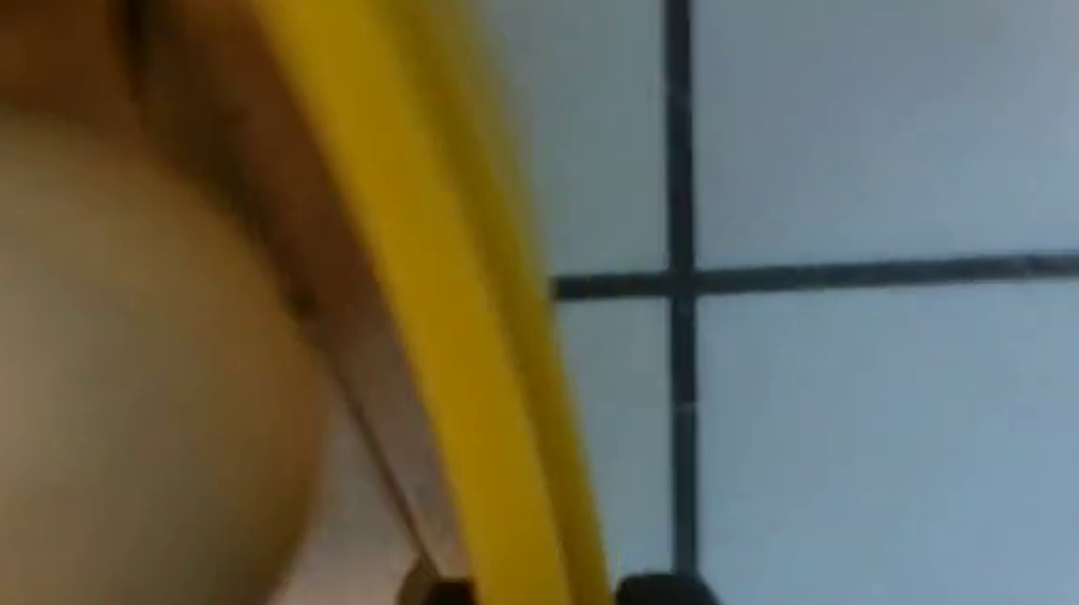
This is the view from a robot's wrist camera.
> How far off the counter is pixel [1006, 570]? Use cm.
0.0
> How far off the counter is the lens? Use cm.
14.5
